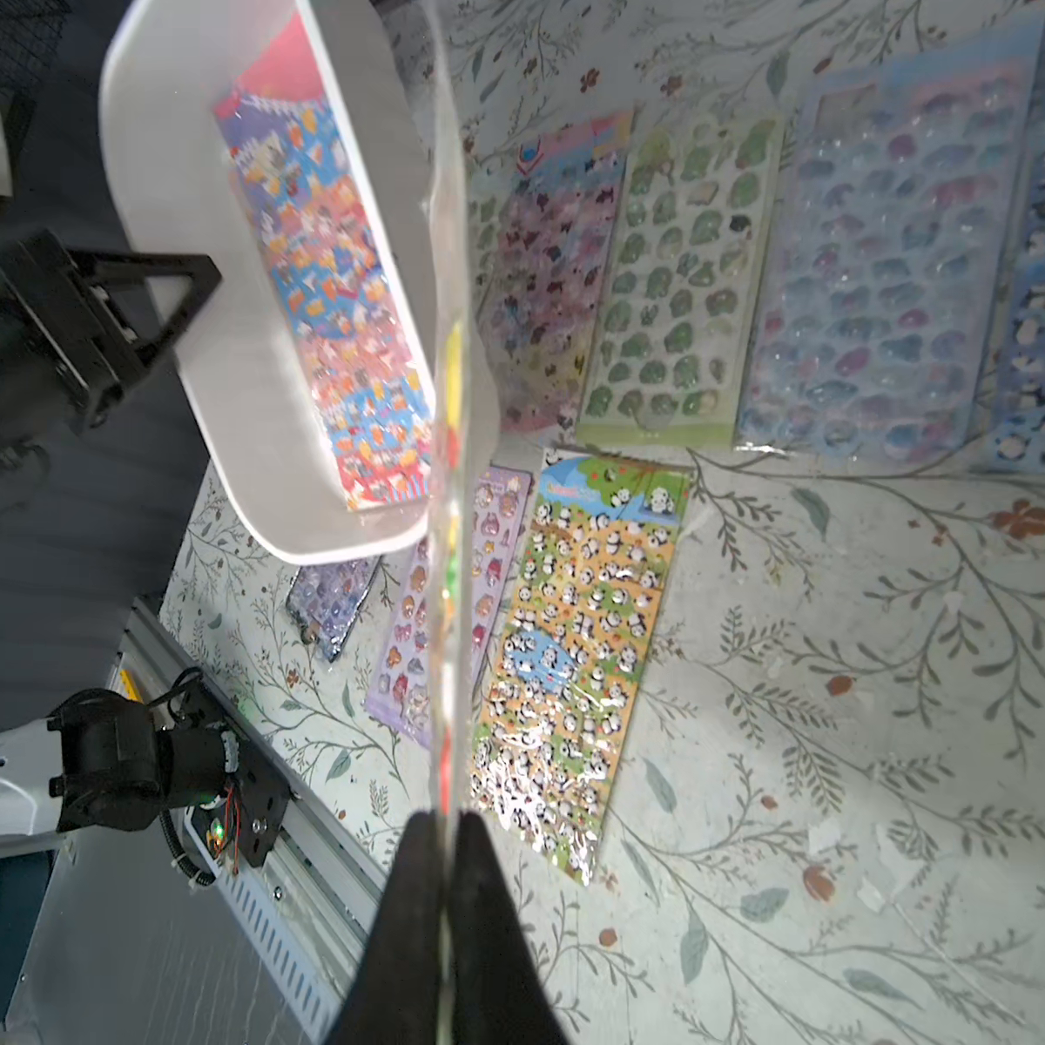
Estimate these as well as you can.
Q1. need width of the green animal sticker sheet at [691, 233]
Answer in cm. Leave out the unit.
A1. 9.7

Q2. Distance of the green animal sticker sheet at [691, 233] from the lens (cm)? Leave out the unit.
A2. 35.8

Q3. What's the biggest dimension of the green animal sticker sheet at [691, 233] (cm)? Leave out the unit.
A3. 19.6

